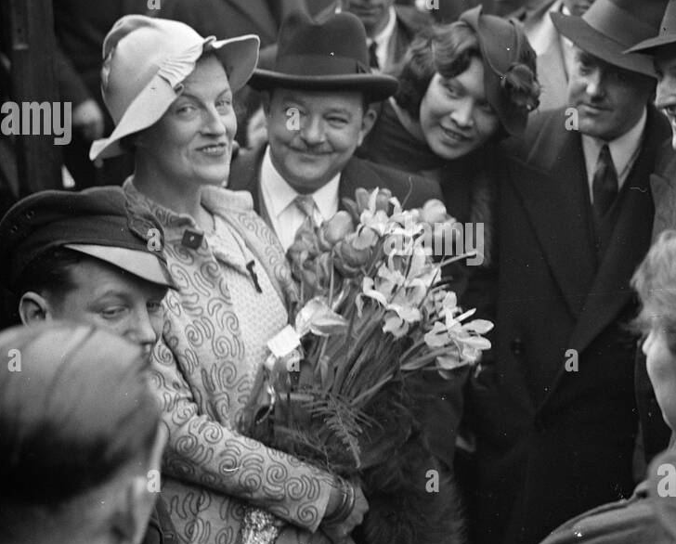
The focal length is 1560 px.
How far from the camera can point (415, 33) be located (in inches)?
195

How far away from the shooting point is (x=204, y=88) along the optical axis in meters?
3.42

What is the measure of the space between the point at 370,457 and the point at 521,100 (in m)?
1.13

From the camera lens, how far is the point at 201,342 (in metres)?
3.22

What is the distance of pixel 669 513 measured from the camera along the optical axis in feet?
6.94

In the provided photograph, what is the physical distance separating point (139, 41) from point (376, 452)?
3.40ft

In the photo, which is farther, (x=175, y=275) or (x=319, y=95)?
(x=319, y=95)

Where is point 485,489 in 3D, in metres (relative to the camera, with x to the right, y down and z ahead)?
(0.36, 0.53, 3.78)

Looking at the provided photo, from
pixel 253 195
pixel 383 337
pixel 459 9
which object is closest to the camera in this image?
pixel 383 337

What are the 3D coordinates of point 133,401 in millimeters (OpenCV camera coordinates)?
(-280, 178, 2153)

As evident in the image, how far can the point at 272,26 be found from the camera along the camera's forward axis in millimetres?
5355

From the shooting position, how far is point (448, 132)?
13.1ft

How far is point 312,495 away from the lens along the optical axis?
3.22m

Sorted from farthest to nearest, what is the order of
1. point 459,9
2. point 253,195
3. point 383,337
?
point 459,9
point 253,195
point 383,337

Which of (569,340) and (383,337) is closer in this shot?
(383,337)

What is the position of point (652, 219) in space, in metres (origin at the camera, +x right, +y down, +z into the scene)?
(0.77, -0.13, 3.79)

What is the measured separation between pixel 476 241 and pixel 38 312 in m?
1.32

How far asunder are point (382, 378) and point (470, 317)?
58 cm

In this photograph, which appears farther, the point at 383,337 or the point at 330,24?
the point at 330,24

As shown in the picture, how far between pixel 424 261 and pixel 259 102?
1.30 metres

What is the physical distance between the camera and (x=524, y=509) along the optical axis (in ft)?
12.1

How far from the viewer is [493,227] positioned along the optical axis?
12.9 feet

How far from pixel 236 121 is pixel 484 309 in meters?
0.78
